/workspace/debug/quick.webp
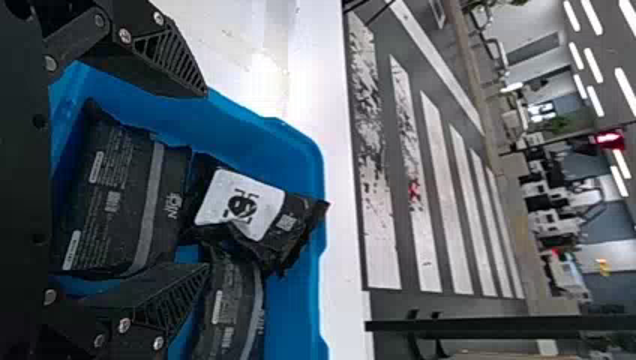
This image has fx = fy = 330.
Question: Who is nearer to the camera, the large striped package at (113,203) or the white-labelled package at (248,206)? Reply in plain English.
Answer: For the large striped package at (113,203) versus the white-labelled package at (248,206), closer to the camera is the large striped package.

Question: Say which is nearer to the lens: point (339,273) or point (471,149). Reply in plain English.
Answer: For point (339,273) versus point (471,149), closer to the camera is point (339,273).

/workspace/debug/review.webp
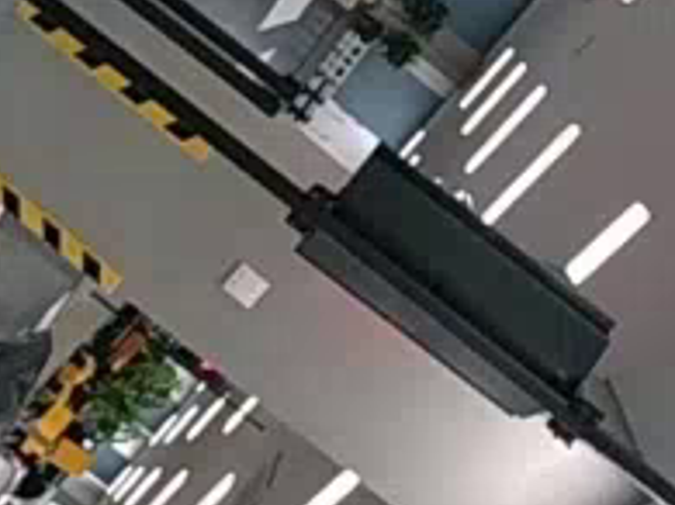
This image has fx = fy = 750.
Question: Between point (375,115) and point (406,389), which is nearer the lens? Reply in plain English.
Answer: From the camera's viewpoint, the closer of point (406,389) and point (375,115) is point (406,389).

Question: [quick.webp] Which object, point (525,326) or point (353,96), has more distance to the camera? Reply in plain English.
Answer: Of the two, point (525,326) and point (353,96), the farther is point (353,96).

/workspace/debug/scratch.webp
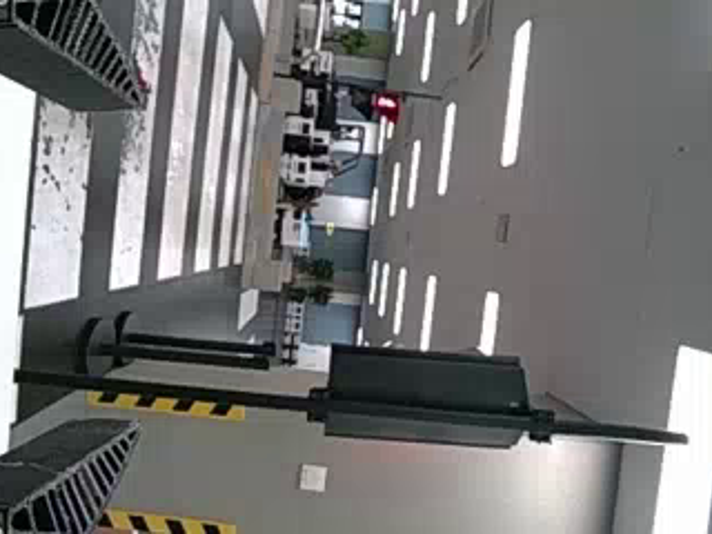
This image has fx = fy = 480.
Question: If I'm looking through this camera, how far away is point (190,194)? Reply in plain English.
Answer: Looking through the camera, point (190,194) is about 369.6cm away.

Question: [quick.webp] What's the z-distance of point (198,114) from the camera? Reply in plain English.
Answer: The photo places point (198,114) at a depth of 28.5cm.

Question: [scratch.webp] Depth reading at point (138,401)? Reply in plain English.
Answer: The scene depth at point (138,401) is 230.1cm.

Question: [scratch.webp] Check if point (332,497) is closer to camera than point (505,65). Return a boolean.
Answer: True

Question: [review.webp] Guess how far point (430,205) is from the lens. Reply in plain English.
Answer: The scene depth at point (430,205) is 174.2cm.

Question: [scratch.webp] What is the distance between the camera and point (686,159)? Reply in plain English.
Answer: The z-distance from the camera to point (686,159) is 225.8cm.

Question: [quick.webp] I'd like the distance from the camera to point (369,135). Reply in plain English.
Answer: Point (369,135) lies at roughly 237.3cm from the camera.

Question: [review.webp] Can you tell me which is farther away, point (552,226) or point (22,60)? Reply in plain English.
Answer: Between point (552,226) and point (22,60), the more distant from the lens is point (552,226).

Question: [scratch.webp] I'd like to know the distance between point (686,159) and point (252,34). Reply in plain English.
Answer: The distance separating point (686,159) and point (252,34) is roughly 465.1cm.

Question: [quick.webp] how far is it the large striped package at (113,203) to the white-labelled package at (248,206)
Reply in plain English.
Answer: The distance separating the large striped package at (113,203) and the white-labelled package at (248,206) is roughly 10.0cm.

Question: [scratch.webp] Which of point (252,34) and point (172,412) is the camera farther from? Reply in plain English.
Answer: As for point (252,34) and point (172,412), the farther away is point (252,34).

